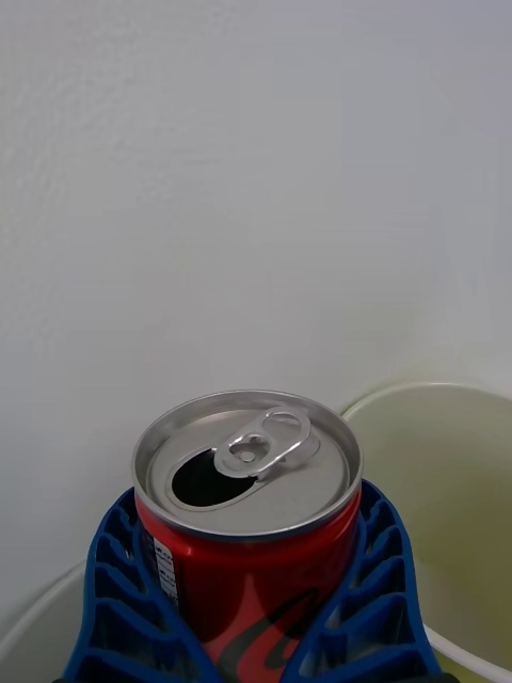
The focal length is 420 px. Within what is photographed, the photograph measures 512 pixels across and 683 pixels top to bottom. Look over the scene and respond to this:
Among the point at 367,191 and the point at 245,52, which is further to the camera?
the point at 367,191

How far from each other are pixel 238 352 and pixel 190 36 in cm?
13.9

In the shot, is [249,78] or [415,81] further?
[415,81]

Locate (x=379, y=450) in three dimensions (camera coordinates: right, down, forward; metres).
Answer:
(0.103, 0.089, 0.347)

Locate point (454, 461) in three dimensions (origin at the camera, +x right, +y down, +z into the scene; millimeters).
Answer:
(174, 103, 363)

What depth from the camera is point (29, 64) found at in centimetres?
12.6

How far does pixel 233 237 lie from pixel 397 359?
19.4 cm

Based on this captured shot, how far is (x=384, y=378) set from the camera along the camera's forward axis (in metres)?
0.332

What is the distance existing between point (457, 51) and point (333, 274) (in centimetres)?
13.6

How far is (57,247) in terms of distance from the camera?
0.152 meters

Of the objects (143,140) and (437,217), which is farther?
(437,217)

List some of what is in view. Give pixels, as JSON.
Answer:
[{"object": "red can", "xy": [248, 511]}]

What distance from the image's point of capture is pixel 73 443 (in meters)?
0.189

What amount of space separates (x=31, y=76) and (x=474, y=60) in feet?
0.773

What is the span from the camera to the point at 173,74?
150mm

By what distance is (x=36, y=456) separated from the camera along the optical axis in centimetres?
18.1

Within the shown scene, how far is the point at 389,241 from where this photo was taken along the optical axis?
0.859 ft

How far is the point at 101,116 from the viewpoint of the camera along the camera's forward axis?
143mm
